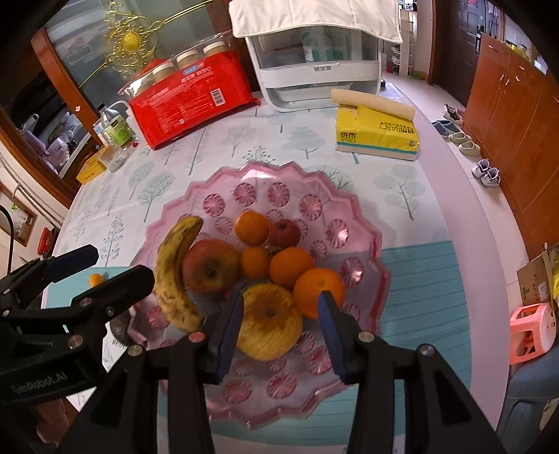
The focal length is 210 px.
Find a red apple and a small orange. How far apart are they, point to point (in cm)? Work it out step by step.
Red apple: at (284, 234), depth ≈ 21.9 cm
Small orange: at (315, 281), depth ≈ 17.3 cm
Offset in the image plane ≈ 4.7 cm
Depth offset = 21.9 - 17.3 = 4.6 cm
Distance = √(offset in the image plane² + depth offset²) = √(4.7² + 4.6²) = 6.6 cm
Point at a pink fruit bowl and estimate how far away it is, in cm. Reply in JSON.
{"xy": [259, 393], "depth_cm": 15.2}
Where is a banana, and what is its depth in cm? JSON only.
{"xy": [173, 300], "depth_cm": 19.9}
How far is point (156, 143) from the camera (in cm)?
42.7
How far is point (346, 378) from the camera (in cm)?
6.4
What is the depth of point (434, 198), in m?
0.248
